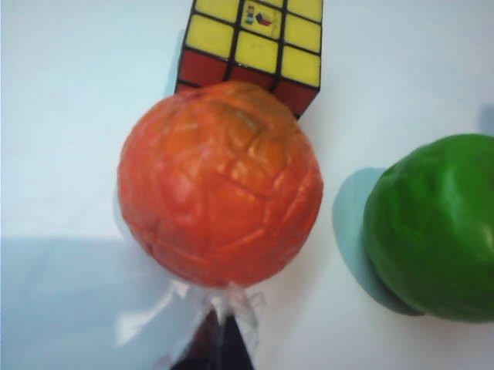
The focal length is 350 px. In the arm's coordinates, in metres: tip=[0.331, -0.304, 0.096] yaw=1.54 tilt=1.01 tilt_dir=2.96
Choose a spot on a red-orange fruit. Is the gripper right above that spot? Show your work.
Red-orange fruit: at (220, 186)
Spot straight below the gripper: (195, 341)
Gap right in the picture ≈ -0.005 m (measured in the arm's xy plane; from this camera angle, the point appears right of the landing spot)
Gap up in the picture ≈ 0.035 m
Picture right, in the arm's axes = (cos(yaw), sin(yaw)) = (cos(1.54), sin(1.54)) = (0.031, 1.000)
Picture up, in the arm's axes = (-sin(yaw), cos(yaw)) = (-1.000, 0.031)
Move = gap right * picture right + gap up * picture up = -0.005 * (0.031, 1.000) + 0.035 * (-1.000, 0.031) = (-0.035, -0.004) m
Goal = tip + move = (0.331, -0.304) + (-0.035, -0.004) = (0.296, -0.308) m
Distance to move = sqrt((-0.035)^2 + (-0.004)^2) = 0.035 m
Lined up (within 0.02 m)? 0.035 >= 0.02, so no
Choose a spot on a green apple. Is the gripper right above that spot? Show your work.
Green apple: at (436, 227)
Spot straight below the gripper: (195, 341)
Gap right in the picture ≈ 0.079 m
Gap up in the picture ≈ 0.038 m
Picture right, in the arm's axes = (cos(yaw), sin(yaw)) = (cos(1.54), sin(1.54)) = (0.031, 1.000)
Picture up, in the arm's axes = (-sin(yaw), cos(yaw)) = (-1.000, 0.031)
Move = gap right * picture right + gap up * picture up = 0.079 * (0.031, 1.000) + 0.038 * (-1.000, 0.031) = (-0.036, 0.080) m
Goal = tip + move = (0.331, -0.304) + (-0.036, 0.080) = (0.295, -0.224) m
Distance to move = sqrt((-0.036)^2 + 0.080^2) = 0.088 m
Lined up (within 0.02 m)? 0.088 >= 0.02, so no
